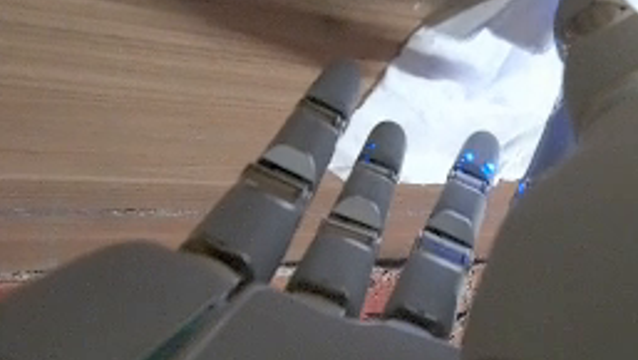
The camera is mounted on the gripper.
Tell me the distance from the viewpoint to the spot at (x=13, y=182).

Approx. 32.9 cm

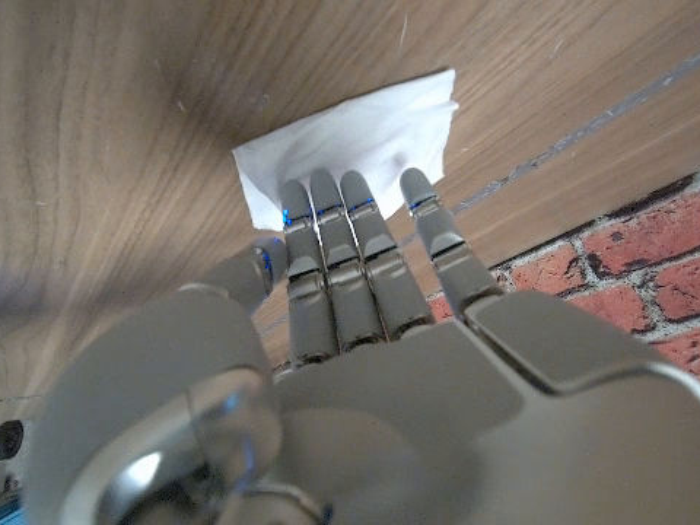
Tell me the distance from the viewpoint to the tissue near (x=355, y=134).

Approx. 15.7 cm

